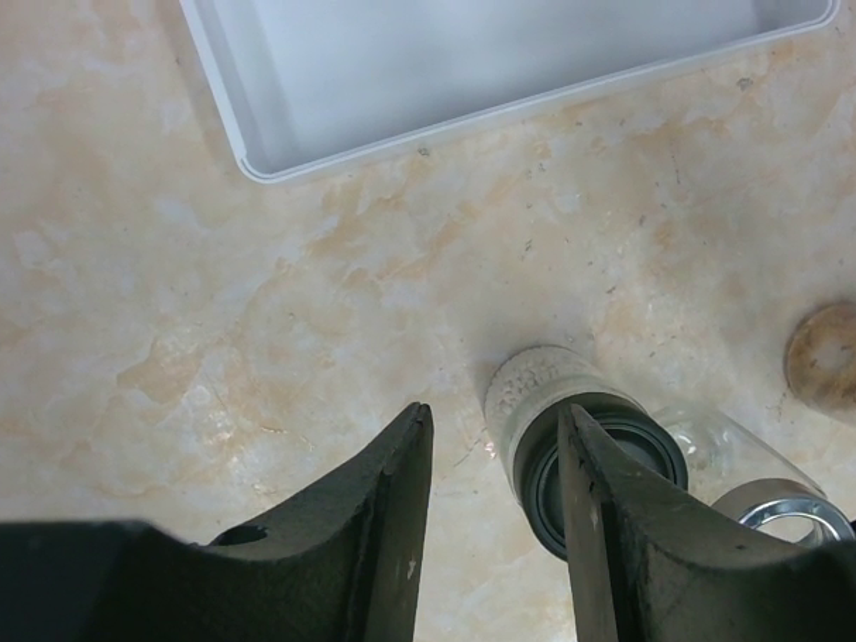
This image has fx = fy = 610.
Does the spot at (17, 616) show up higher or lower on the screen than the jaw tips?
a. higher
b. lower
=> b.
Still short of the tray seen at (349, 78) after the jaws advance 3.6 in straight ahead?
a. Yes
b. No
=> a.
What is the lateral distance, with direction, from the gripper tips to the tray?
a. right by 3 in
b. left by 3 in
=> b.
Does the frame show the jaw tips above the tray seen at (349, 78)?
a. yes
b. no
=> b.
